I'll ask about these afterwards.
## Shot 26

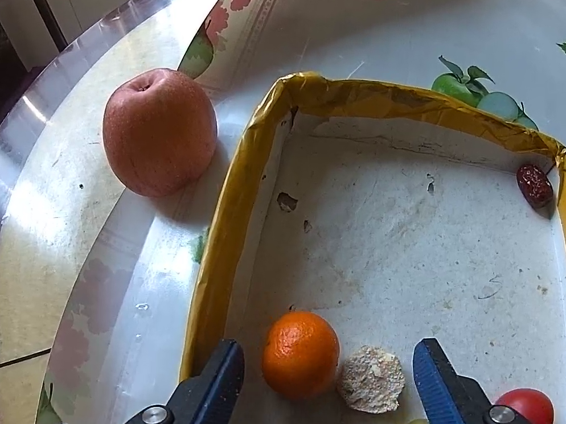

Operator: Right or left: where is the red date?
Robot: right
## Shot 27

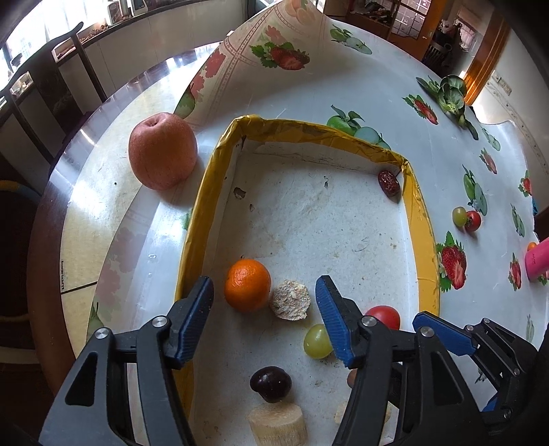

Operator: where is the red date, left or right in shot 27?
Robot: right
